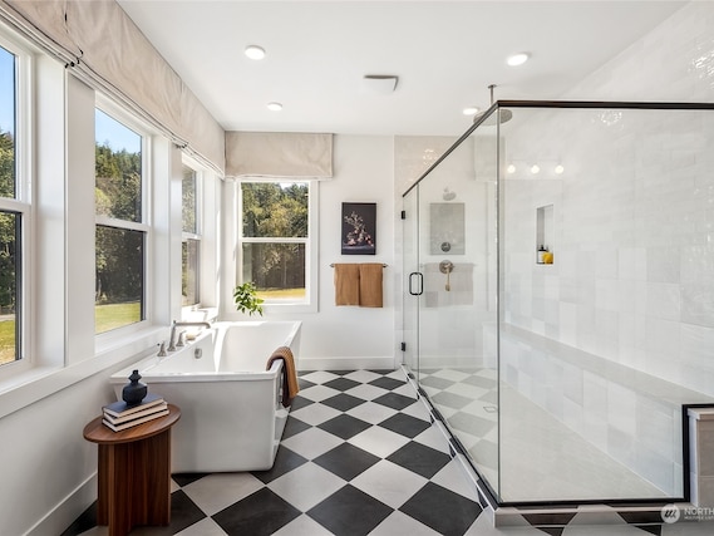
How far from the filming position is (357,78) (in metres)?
2.42

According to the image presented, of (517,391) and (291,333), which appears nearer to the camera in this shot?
(517,391)

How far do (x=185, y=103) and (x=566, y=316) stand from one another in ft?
10.5

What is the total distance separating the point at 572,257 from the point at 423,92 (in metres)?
1.67

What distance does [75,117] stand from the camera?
1.52 meters

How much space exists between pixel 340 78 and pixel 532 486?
2.70 m

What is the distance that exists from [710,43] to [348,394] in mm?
3061

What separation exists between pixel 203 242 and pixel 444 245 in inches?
92.1

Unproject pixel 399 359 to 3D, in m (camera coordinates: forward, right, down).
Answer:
(3.62, 0.45, 0.98)

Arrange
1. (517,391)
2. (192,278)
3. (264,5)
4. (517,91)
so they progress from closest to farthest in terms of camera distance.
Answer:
1. (264,5)
2. (517,391)
3. (517,91)
4. (192,278)

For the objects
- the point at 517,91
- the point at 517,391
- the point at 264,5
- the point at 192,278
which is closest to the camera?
the point at 264,5

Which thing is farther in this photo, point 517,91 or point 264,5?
point 517,91

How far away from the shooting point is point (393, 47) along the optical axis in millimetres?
2066

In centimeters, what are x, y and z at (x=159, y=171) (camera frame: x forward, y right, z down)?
(242, -142, -69)

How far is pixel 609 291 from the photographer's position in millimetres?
2143

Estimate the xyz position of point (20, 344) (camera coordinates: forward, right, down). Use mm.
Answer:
(1400, -1408, 321)

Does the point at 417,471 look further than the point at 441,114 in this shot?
No

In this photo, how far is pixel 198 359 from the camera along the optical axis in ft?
8.04

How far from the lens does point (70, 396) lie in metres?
1.49

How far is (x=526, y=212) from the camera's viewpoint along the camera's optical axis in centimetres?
274

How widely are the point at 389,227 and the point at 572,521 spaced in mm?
2707

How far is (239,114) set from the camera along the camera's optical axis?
9.98 feet

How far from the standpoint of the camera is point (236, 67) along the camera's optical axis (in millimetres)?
2288
